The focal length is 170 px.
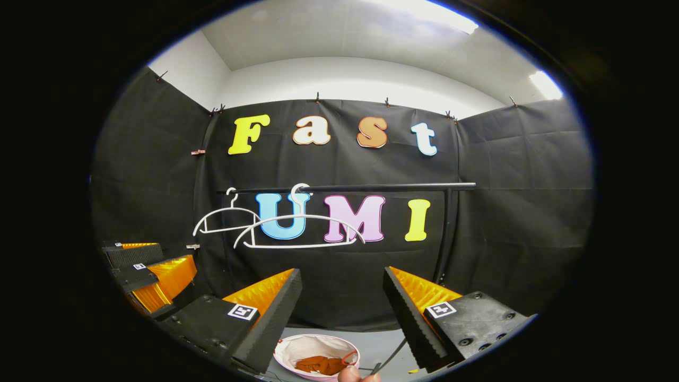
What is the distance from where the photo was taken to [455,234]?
957 millimetres

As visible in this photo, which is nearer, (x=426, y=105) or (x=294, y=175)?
(x=294, y=175)

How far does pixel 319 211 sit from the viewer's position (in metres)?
0.952

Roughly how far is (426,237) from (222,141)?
1562 millimetres

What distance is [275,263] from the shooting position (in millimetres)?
903

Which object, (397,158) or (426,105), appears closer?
(397,158)

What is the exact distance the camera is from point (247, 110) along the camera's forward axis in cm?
95.9

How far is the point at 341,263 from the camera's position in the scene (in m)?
0.929

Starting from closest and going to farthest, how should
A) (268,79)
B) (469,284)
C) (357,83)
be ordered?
(469,284), (268,79), (357,83)

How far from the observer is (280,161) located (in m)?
0.963

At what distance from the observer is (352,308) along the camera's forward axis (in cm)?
91.1

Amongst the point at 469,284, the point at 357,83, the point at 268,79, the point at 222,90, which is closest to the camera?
the point at 469,284

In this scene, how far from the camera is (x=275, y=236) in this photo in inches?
35.94

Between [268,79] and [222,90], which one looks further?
[268,79]

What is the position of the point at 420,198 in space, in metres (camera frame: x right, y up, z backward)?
(0.512, -0.021, -1.006)

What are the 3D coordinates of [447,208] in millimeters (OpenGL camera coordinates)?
(190, -26, -261)

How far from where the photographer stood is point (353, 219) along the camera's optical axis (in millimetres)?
955

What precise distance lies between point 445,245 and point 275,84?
1648 millimetres

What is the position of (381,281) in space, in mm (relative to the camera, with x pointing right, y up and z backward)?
(260, -629, -938)

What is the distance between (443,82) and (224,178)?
2715 millimetres

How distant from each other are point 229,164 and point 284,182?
41.6cm

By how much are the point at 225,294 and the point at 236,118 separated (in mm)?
1467

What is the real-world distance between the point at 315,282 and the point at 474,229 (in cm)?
109.5
